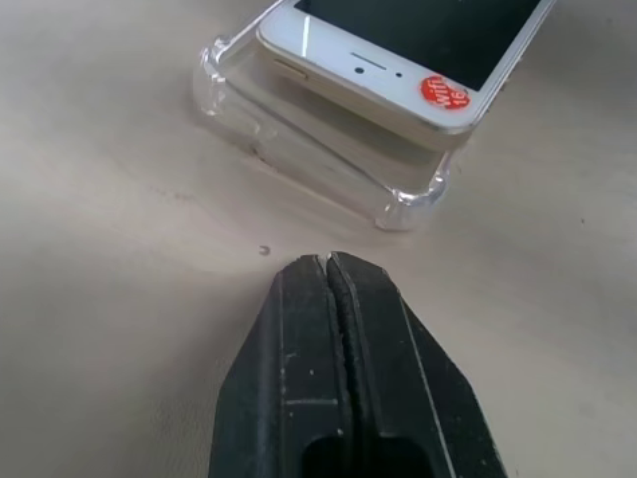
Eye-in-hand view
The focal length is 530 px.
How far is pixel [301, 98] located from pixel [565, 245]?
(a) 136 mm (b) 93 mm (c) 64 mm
c
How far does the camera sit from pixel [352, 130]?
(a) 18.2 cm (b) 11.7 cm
b
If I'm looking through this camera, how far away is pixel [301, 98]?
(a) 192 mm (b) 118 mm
b
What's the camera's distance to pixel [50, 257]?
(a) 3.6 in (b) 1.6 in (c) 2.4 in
a
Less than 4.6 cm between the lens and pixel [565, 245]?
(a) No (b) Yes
a
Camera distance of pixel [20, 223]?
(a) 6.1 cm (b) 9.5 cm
b
